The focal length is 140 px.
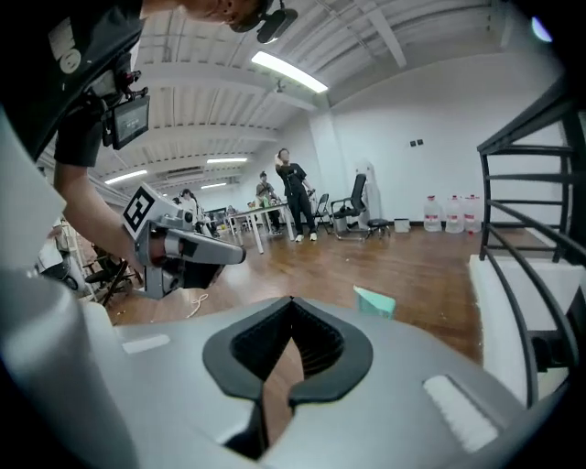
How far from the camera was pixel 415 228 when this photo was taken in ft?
5.985

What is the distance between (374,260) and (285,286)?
3.114ft

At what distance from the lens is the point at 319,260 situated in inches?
63.77

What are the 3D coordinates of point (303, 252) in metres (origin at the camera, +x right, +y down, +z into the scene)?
(0.143, 0.303, 1.983)

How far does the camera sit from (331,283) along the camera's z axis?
1.136 m

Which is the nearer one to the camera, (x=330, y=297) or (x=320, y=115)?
(x=330, y=297)

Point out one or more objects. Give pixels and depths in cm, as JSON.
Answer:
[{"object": "pan", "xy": [375, 301], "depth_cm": 57.0}]

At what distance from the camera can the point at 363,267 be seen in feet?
4.088

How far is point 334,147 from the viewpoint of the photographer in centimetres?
249.9

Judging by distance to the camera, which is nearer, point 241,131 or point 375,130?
point 375,130

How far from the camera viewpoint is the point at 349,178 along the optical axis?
2.594m

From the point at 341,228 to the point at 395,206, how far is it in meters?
1.077

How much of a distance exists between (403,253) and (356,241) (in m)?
0.725

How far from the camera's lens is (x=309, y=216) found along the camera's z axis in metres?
2.486

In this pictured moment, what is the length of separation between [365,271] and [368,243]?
725 millimetres

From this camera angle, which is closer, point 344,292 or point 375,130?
point 344,292

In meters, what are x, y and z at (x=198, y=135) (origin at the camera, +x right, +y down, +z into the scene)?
(-2.060, -2.082, 2.272)

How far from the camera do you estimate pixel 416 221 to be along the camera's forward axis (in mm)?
1911
